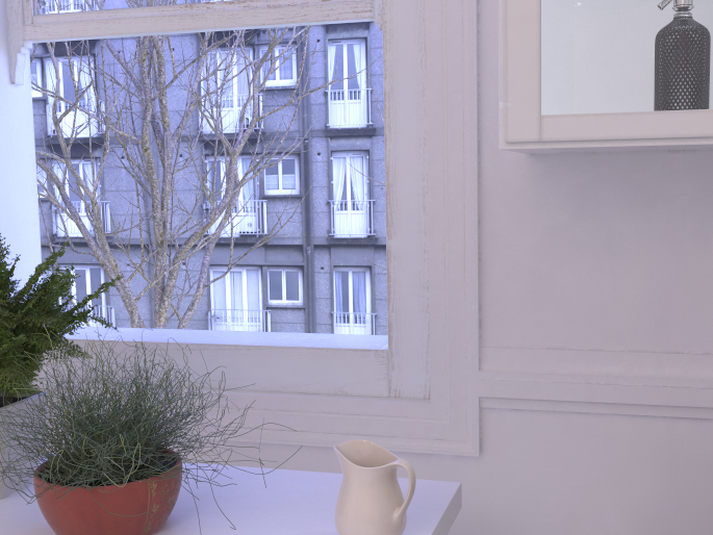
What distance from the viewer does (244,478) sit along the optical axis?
5.86ft

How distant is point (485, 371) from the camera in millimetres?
1962

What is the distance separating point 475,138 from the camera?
192cm

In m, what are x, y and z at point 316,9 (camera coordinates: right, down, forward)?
(-0.09, -0.60, 2.15)

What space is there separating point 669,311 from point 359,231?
374cm

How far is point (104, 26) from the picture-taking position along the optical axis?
7.58 ft

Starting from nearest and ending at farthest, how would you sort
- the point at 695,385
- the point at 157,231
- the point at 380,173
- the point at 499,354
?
the point at 695,385 < the point at 499,354 < the point at 157,231 < the point at 380,173

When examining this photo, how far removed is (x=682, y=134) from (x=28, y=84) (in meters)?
1.74

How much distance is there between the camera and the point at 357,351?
6.88 ft

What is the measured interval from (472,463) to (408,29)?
952 millimetres

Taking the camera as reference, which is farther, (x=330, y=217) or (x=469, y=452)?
(x=330, y=217)

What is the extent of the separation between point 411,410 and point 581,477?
39 cm

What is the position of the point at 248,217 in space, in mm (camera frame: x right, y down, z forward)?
(-668, -312, 5730)

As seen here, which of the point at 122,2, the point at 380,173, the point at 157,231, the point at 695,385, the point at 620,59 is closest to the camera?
the point at 620,59

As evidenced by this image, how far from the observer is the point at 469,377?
1.98 m

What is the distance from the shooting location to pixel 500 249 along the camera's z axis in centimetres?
194

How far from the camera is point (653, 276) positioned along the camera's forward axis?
1.86 meters

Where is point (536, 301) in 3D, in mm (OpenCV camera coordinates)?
(379, 71, 1933)

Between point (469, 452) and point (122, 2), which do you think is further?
point (122, 2)

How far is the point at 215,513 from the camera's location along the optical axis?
63.0 inches

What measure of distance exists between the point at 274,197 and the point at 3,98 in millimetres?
3312

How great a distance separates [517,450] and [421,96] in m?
0.79
